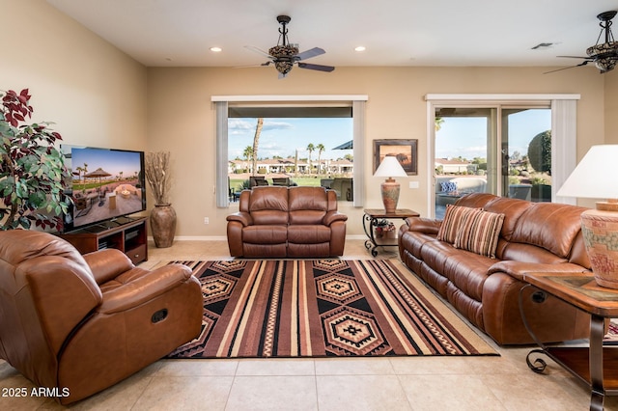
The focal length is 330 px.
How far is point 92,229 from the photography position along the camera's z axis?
3574 millimetres

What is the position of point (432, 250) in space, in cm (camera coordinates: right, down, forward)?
(120, 44, 323)

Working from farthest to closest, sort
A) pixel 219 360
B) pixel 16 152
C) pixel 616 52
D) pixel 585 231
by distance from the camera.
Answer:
pixel 616 52
pixel 16 152
pixel 219 360
pixel 585 231

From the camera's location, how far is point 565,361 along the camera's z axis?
70.9 inches

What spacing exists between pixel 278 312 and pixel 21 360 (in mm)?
1644

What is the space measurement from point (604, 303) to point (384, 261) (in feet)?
9.88

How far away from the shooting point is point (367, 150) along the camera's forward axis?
5848mm

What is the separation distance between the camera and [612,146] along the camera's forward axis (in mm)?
1716

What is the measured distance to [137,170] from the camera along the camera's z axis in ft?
14.8

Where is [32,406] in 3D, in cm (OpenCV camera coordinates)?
(-140, 102, 167)

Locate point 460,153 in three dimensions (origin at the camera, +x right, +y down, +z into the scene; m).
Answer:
(2.73, -0.93, 5.98)

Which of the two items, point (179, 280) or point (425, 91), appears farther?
point (425, 91)

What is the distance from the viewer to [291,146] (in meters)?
6.32

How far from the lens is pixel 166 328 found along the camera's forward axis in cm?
191

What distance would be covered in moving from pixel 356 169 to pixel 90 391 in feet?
15.9

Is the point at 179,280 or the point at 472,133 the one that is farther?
the point at 472,133

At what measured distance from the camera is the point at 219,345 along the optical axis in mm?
2258

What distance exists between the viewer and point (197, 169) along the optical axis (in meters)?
5.84

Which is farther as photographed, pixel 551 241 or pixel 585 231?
pixel 551 241

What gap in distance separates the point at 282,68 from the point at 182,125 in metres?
2.63

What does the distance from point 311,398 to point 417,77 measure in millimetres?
5543

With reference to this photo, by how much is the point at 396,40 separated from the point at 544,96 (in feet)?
10.1

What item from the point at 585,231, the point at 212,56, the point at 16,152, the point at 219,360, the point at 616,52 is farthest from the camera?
the point at 212,56
